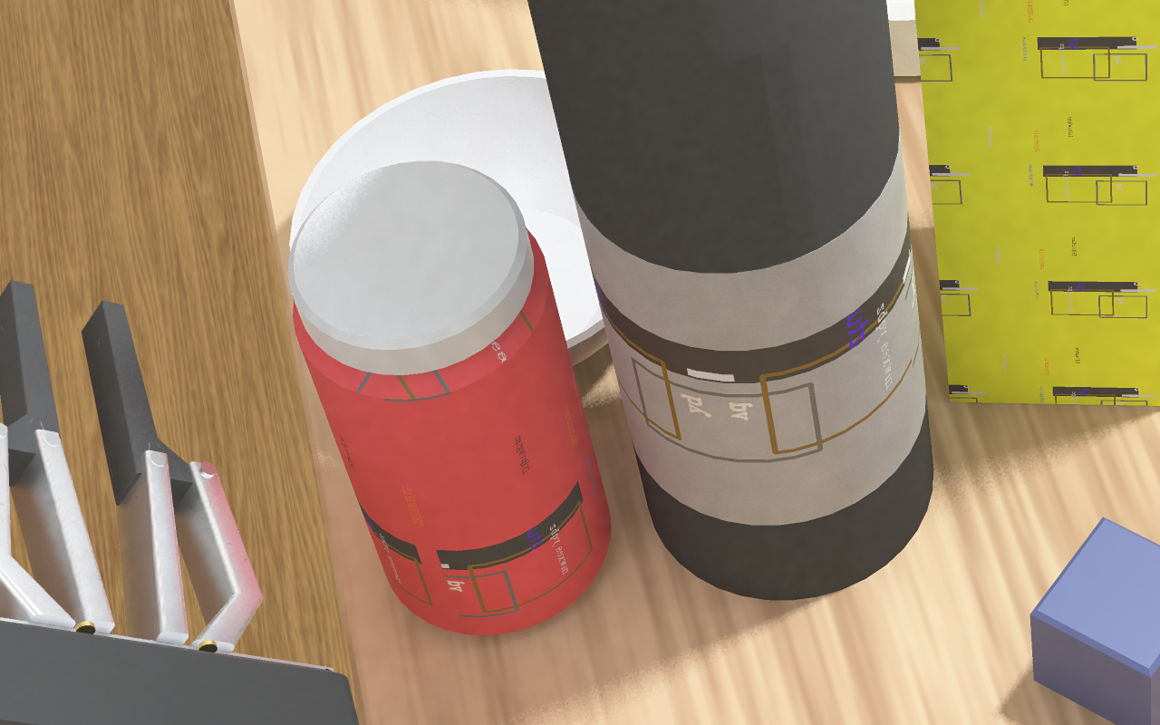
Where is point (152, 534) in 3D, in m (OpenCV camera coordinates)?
(-0.111, 0.045, 0.761)

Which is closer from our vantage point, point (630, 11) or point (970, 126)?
point (630, 11)

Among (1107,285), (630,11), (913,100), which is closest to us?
(630,11)

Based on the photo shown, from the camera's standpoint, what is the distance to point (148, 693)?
71.3cm

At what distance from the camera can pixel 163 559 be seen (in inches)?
29.76

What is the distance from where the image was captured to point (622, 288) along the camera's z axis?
77.7 centimetres

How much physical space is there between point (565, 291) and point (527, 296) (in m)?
0.161

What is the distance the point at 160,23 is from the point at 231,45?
0.221 feet

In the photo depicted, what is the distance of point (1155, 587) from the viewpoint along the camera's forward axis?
31.88 inches

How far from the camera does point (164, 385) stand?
6.774 feet

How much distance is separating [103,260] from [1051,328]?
1368mm

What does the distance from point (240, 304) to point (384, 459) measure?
4.289 ft

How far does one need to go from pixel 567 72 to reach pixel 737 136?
44 millimetres

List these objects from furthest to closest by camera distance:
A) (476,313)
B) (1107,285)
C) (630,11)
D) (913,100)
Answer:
1. (913,100)
2. (1107,285)
3. (476,313)
4. (630,11)

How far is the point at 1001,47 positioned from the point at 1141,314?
12.0 centimetres

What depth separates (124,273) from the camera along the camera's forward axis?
2.134m

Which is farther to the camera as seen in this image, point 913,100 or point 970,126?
point 913,100

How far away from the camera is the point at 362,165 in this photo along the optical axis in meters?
0.962

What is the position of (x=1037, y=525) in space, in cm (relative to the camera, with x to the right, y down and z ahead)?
(13.6, 4.8, 87.4)

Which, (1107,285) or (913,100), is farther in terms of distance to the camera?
(913,100)

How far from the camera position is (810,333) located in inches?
30.46

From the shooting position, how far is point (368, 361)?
2.540ft

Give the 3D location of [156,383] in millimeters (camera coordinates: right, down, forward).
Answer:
(-298, 15, 2067)
